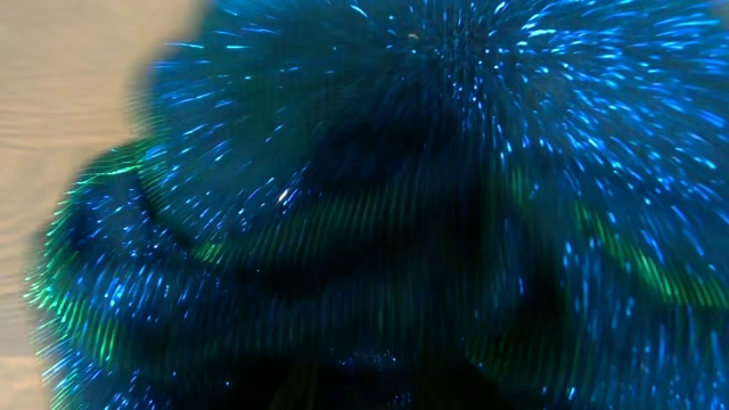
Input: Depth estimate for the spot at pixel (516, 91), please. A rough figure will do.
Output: Around 18 cm
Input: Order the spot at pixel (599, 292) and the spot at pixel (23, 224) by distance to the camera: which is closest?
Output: The spot at pixel (599, 292)
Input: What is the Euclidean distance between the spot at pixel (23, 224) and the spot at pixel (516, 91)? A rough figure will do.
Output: Around 28 cm
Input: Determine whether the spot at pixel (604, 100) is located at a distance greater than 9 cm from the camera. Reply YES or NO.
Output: YES
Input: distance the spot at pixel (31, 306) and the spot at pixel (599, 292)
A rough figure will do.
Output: Around 32 cm
